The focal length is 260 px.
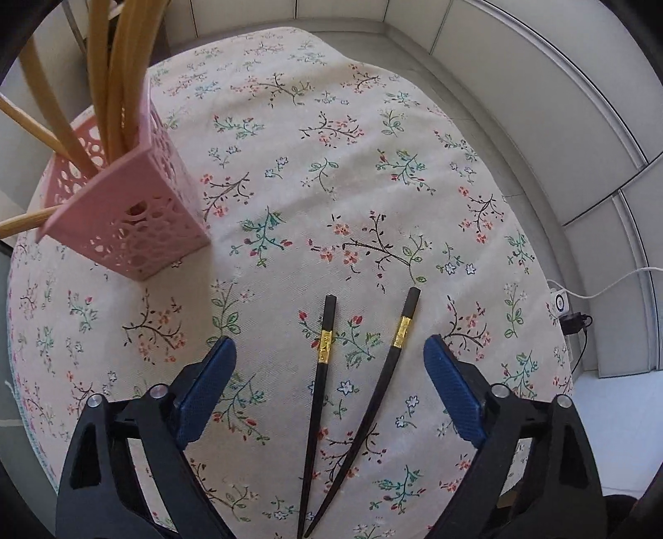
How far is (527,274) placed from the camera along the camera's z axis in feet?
0.59

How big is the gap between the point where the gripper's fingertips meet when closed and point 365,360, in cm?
3.4

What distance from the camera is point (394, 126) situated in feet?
0.69

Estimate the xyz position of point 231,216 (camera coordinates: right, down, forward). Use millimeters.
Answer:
(-71, -39, 170)

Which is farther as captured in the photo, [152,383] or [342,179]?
[342,179]

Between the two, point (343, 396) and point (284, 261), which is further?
point (284, 261)

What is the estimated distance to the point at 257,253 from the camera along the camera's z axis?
0.534ft

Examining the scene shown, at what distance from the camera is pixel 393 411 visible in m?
0.14

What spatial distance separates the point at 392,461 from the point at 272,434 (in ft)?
0.26

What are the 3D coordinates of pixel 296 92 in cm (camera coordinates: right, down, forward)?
(-3.7, -18.3, 21.3)

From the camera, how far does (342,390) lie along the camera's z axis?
142 millimetres

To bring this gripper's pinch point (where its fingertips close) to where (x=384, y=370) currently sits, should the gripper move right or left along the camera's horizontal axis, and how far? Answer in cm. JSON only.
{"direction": "right", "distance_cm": 3.3}

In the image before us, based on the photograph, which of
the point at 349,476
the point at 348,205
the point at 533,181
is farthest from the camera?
the point at 533,181

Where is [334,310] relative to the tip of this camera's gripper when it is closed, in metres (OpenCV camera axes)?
(0.002, -0.011, 0.021)

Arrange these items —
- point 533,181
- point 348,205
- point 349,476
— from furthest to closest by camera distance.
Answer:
point 533,181 > point 348,205 > point 349,476

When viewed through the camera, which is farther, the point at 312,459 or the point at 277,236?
the point at 277,236

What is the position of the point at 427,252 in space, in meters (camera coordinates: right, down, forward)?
(0.069, -0.013, 0.175)

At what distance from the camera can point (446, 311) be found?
16.3 centimetres

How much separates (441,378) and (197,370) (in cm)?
9.4

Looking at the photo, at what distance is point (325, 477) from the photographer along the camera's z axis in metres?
0.12

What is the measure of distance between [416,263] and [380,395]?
9.2 cm

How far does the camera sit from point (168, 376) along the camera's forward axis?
0.13 meters

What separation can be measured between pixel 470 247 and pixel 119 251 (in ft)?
0.79

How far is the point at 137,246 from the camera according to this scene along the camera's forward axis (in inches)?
4.59

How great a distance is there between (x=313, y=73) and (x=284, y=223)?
19.3cm

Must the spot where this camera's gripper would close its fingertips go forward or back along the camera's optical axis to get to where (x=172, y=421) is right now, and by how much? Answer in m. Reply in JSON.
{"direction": "back", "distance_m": 0.075}

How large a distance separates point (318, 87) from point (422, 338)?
0.26 m
